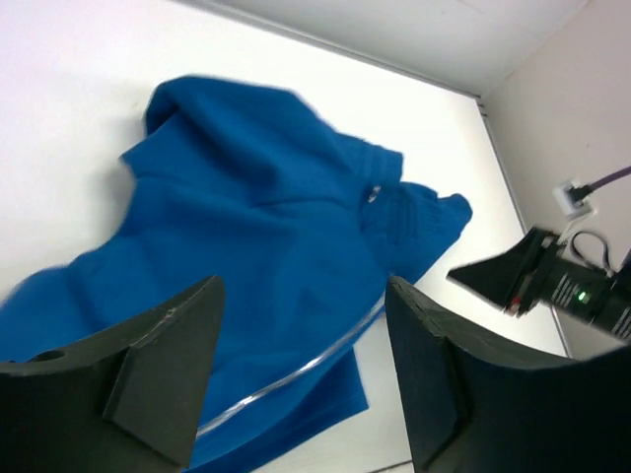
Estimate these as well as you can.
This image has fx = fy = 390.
[INFO] farther of the spot at pixel 561,28 and the spot at pixel 199,135: The spot at pixel 561,28.
[INFO] 3D dist the spot at pixel 199,135 to the spot at pixel 281,210: 0.128 m.
[INFO] farther of the spot at pixel 281,210 and the spot at pixel 246,39: The spot at pixel 246,39.
[INFO] the spot at pixel 600,95 distance from the spot at pixel 561,28: 0.182 m.
[INFO] camera range to the spot at pixel 169,115: 0.451 m.
[INFO] line length the spot at pixel 160,251 to the spot at pixel 169,115: 0.171 m.
[INFO] viewer distance to the spot at pixel 600,95: 0.742 m.
